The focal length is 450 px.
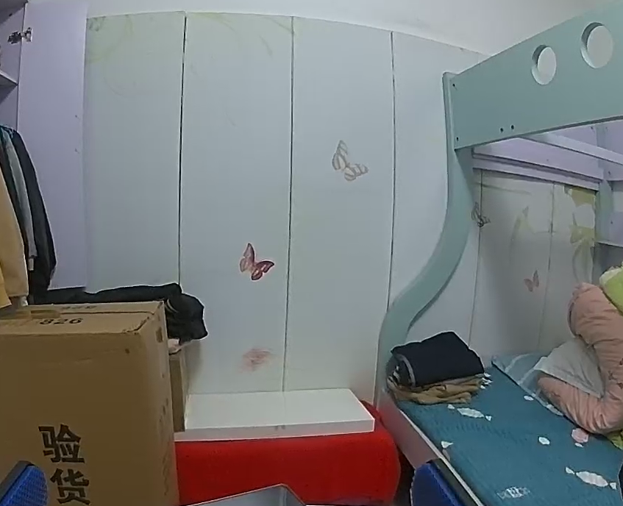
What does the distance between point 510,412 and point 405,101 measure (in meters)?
1.226

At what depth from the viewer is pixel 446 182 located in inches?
70.40

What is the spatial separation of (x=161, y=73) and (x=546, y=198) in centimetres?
168.0

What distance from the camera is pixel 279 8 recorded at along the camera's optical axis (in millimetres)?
1622

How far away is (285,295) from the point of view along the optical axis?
66.67 inches

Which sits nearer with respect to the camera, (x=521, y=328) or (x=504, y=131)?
(x=504, y=131)

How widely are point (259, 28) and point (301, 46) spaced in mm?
173

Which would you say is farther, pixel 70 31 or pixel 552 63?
pixel 70 31

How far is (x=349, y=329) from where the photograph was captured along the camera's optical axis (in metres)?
1.754

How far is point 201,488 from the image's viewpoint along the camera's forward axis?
1299mm

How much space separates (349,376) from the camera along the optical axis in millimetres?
1770

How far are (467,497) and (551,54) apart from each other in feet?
4.931

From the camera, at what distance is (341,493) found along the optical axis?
55.35 inches

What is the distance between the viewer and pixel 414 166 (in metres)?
1.759

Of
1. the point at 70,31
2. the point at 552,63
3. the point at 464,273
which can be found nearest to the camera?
the point at 552,63

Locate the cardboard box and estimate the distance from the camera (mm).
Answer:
[77, 404], 857 mm

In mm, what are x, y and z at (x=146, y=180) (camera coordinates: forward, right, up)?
(1555, -582, 276)

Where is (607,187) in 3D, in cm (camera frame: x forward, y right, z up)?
(191.5, 148.6, 39.2)
